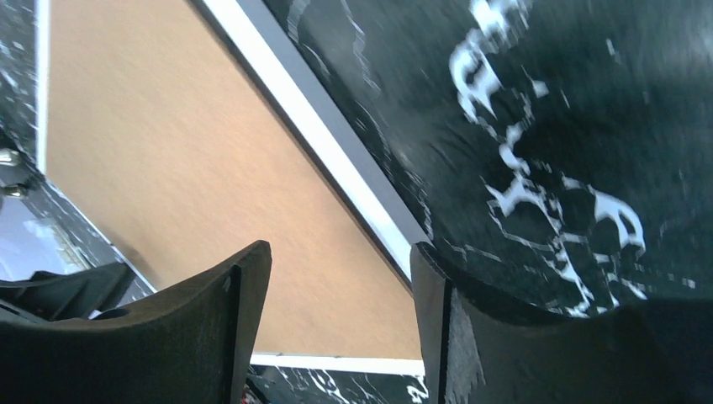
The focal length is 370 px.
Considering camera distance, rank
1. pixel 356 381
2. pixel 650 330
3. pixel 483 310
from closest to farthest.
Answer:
pixel 650 330, pixel 483 310, pixel 356 381

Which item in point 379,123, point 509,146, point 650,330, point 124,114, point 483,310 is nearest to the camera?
point 650,330

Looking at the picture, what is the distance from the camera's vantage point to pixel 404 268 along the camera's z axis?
203 millimetres

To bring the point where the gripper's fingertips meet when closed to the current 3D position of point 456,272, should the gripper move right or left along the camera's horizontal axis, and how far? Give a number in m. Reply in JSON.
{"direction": "right", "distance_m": 0.037}

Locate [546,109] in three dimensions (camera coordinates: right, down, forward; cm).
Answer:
(6.7, -3.4, 12.7)

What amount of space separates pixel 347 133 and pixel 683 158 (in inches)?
4.98

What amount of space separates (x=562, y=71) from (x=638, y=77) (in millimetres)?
21

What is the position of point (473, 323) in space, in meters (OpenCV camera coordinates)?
(0.022, 0.022, 0.068)

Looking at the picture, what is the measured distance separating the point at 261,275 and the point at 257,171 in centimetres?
10.4

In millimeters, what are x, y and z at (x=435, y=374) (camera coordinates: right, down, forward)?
(21, 46, 99)

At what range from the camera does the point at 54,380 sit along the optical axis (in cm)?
4.5

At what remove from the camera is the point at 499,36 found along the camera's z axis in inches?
4.81

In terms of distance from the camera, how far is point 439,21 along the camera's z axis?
0.13 metres

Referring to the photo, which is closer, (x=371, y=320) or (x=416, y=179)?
(x=416, y=179)

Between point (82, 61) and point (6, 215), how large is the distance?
2.080 ft

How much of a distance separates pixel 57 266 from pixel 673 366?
92.3 centimetres

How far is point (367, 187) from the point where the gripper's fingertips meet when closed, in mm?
47

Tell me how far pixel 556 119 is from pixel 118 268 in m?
0.45

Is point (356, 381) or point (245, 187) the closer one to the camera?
point (245, 187)

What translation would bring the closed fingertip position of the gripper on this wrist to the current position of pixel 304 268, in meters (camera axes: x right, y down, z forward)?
(-0.029, 0.027, 0.107)

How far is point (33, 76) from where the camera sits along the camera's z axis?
0.33 meters

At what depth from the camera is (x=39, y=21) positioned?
254 millimetres

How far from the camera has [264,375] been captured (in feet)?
1.60

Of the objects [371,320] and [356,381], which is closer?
[371,320]

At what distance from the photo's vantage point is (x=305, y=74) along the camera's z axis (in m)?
0.17

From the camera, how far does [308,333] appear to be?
0.31 meters

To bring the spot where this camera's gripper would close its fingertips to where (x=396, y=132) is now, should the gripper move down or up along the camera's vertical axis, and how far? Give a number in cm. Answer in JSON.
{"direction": "up", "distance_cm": 5.1}
